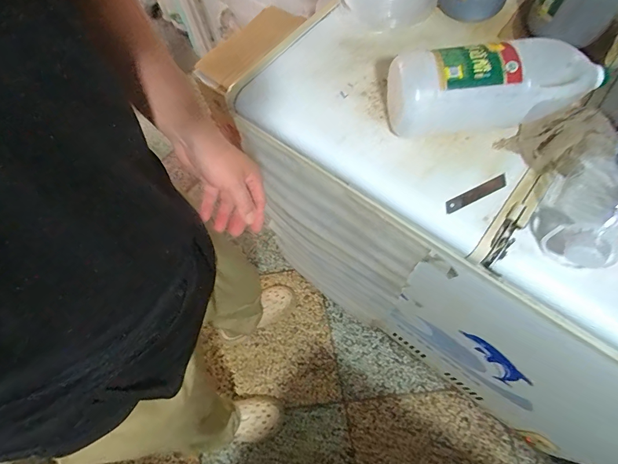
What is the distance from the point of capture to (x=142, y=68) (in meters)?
0.388

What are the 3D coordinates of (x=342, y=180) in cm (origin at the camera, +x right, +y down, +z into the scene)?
(5.1, -8.0, 56.2)

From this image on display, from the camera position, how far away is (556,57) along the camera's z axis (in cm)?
42.1

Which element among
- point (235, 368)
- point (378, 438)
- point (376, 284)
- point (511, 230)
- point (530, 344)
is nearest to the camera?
point (511, 230)

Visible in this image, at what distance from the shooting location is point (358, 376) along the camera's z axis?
119.6 centimetres

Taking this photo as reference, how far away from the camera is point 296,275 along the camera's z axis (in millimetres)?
1378

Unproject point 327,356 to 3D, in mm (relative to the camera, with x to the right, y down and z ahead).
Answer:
(60, 409, 1238)

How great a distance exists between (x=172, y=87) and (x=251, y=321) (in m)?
0.848

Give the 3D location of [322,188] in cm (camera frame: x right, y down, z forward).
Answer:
(2.3, -7.6, 62.3)

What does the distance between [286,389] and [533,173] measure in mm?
994

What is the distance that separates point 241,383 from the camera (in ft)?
4.018

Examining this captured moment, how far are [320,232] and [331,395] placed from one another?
64.8cm

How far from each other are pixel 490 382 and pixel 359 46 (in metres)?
0.775

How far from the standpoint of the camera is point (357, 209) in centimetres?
59.8

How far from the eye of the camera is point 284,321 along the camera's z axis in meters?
1.308

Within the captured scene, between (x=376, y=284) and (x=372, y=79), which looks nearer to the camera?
(x=372, y=79)

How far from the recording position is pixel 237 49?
1.718 metres

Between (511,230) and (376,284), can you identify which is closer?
(511,230)

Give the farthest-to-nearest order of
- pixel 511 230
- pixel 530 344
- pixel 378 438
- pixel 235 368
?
1. pixel 235 368
2. pixel 378 438
3. pixel 530 344
4. pixel 511 230

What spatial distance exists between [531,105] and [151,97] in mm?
444

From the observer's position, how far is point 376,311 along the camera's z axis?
101.8cm

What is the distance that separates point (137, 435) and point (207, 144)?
37.2cm
